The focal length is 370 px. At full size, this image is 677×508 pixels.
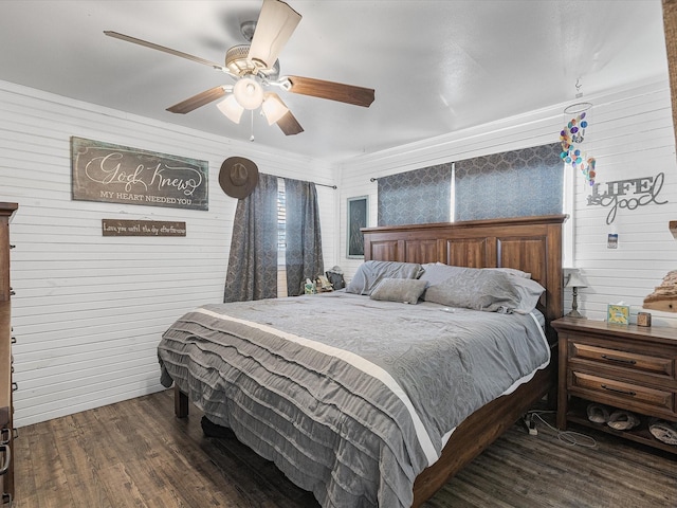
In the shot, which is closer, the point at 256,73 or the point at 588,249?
the point at 256,73

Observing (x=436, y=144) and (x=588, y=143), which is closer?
(x=588, y=143)

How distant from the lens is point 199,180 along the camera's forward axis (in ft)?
12.4

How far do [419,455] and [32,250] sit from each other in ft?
10.3

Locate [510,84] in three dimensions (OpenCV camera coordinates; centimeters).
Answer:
(126, -124, 271)

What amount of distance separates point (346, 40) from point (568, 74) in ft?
5.26

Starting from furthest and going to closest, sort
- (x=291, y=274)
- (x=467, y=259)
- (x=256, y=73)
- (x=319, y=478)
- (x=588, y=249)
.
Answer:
(x=291, y=274), (x=467, y=259), (x=588, y=249), (x=256, y=73), (x=319, y=478)

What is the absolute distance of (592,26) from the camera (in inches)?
80.5

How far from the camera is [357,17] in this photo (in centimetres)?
196

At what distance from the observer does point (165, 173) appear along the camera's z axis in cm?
355

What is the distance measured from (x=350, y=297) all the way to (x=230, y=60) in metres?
2.26

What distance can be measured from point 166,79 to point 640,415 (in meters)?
4.06

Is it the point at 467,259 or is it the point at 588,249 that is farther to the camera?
the point at 467,259

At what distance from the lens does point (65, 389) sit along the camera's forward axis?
3.00m

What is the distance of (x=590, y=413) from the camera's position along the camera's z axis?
2.59 m

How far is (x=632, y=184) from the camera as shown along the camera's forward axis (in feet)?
9.07

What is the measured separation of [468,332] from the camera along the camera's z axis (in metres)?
2.06

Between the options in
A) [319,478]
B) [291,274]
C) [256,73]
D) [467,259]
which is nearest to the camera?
[319,478]

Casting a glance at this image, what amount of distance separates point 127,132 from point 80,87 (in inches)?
21.9

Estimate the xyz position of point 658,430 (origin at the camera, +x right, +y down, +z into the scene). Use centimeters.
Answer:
(201, 111, 232)

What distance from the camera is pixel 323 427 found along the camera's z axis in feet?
4.89

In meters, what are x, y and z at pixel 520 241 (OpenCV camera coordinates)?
(1.58, -0.11, 3.20)

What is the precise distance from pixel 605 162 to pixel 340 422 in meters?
2.89
